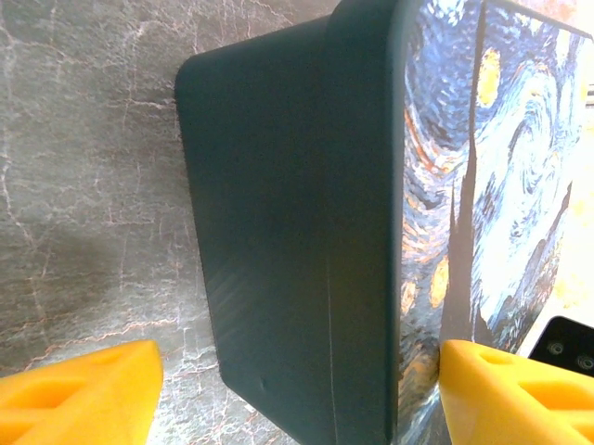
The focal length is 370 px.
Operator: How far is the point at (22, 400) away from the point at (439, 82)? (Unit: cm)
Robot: Approximately 9.7 centimetres
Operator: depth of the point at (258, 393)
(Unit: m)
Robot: Approximately 0.115 metres
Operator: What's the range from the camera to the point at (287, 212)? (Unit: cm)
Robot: Approximately 8.1 centimetres
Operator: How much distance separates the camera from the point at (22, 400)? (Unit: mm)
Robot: Approximately 68 millimetres
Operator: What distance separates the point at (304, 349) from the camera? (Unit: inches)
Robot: Approximately 3.5 inches
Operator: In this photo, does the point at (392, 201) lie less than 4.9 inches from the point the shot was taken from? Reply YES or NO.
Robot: YES
